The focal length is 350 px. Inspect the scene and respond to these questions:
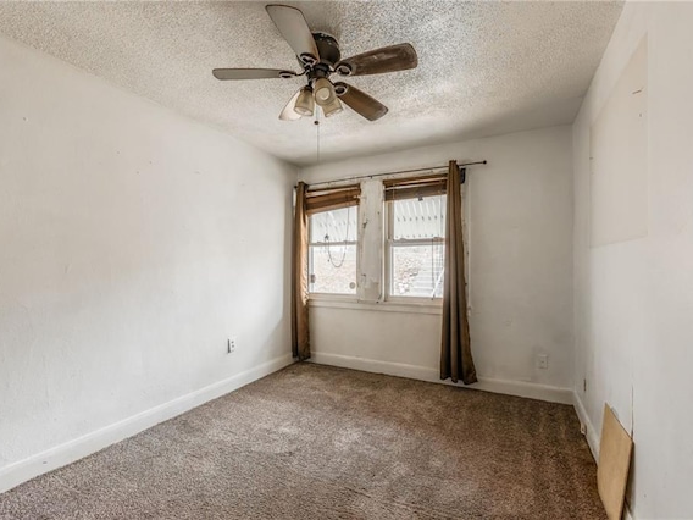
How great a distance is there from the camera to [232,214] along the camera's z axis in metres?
3.38

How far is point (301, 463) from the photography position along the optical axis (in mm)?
2117

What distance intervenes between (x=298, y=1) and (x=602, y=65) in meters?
1.80

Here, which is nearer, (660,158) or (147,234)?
(660,158)

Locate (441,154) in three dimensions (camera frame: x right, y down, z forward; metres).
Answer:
(0.96, -1.07, 3.64)

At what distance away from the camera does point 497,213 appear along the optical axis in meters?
3.40

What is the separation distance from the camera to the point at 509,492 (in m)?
1.87

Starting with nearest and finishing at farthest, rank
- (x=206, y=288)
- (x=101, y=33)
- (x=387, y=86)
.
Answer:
(x=101, y=33) → (x=387, y=86) → (x=206, y=288)

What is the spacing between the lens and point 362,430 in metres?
2.56

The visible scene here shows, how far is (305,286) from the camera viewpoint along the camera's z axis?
4.21 metres

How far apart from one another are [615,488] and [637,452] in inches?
10.4

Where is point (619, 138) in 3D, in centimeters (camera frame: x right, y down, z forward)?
(136, -61, 182)

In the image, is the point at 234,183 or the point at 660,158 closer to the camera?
the point at 660,158

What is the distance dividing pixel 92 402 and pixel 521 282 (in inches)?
136

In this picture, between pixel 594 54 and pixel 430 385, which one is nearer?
pixel 594 54

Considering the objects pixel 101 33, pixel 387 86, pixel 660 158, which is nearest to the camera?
pixel 660 158

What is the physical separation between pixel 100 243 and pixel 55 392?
929 millimetres

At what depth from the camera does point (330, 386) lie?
3432mm

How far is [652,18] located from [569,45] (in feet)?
2.16

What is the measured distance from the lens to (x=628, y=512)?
62.3 inches

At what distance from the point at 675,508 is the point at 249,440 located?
7.02 feet

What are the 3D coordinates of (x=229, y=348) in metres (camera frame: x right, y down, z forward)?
(-1.10, 0.83, 3.31)

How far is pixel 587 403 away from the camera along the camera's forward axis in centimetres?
254
